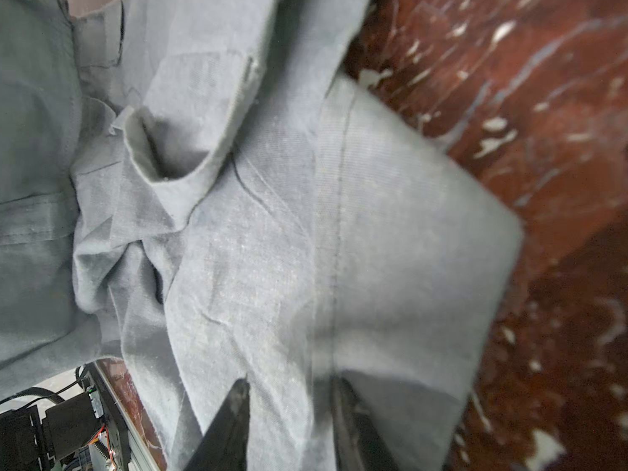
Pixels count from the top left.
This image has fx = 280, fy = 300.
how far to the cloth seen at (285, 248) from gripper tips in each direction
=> 0.1 cm right, 3.9 cm up and 2.1 cm forward
